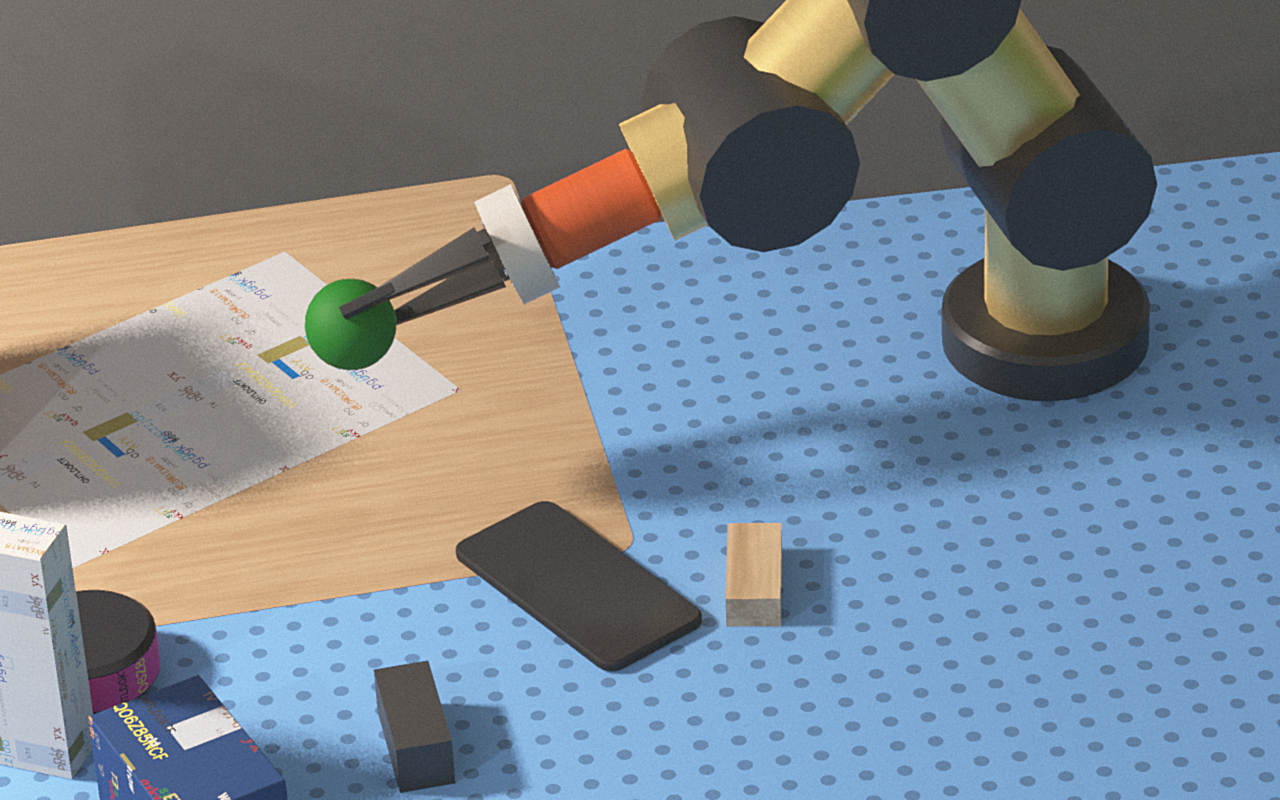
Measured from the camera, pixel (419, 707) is 2.8 m away.
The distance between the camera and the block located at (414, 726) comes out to 2.8 m.
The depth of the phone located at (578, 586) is 2.9 m.
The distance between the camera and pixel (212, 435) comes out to 3.1 m.
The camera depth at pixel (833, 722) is 2.8 m.
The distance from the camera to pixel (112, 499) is 3.0 m.
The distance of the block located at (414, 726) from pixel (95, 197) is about 0.9 m.
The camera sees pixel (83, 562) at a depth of 3.0 m.
